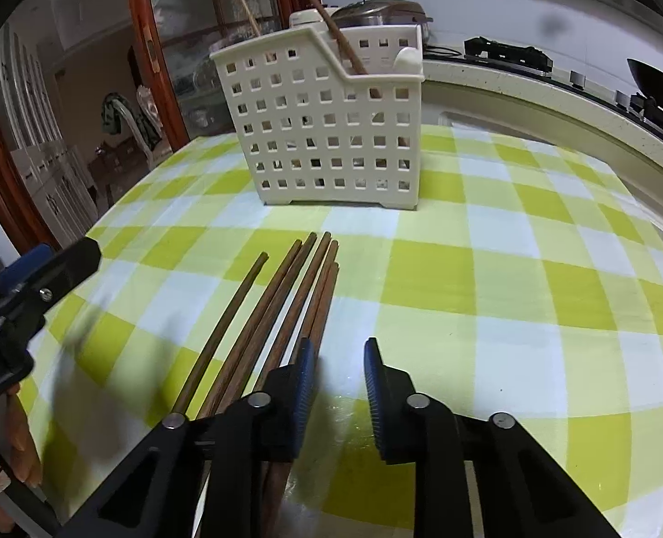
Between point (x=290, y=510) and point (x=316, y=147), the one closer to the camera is point (x=290, y=510).
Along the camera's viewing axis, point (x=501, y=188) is 230 mm out.
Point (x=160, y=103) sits 821 mm from the camera.
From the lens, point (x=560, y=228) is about 182 mm away.
